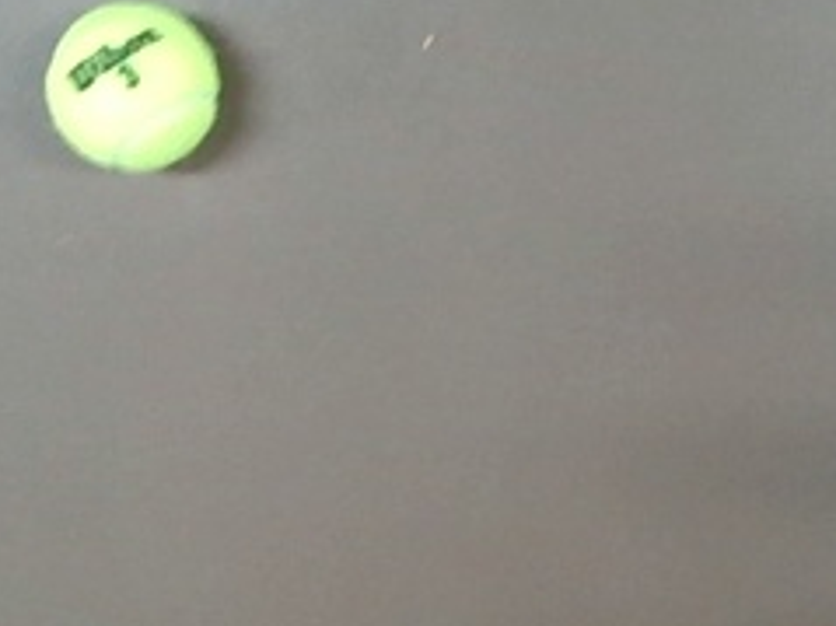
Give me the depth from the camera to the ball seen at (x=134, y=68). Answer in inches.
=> 21.0 inches
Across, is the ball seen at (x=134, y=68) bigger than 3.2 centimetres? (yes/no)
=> yes
